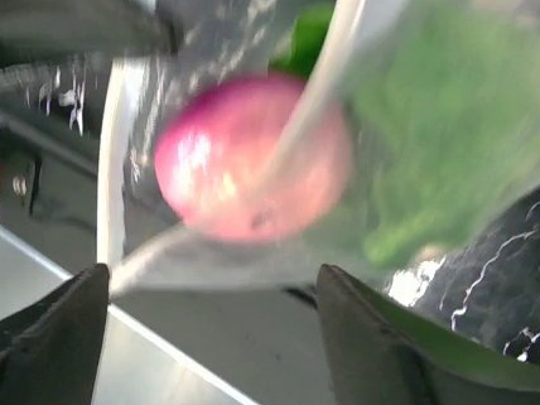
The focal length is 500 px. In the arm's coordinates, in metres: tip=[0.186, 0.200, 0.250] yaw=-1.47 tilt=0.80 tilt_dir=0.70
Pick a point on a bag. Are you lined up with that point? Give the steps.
Bag: pixel (265, 146)
Going straight down, the gripper lands at: (274, 231)
Offset right in the image ≈ 0.001 m
Offset up in the image ≈ 0.034 m
Image right, in the arm's axes = (cos(yaw), sin(yaw)) = (cos(-1.47), sin(-1.47)) = (0.101, -0.995)
Image up, in the arm's axes = (-sin(yaw), cos(yaw)) = (0.995, 0.101)
Move = offset right × image right + offset up × image up = 0.001 × (0.101, -0.995) + 0.034 × (0.995, 0.101) = (0.034, 0.002) m
New position = tip + move = (0.186, 0.200) + (0.034, 0.002) = (0.220, 0.202) m
Length of the move = √(0.034² + 0.002²) = 0.034 m
Lined up (within 0.02 m)? 0.034 ≥ 0.02, so no
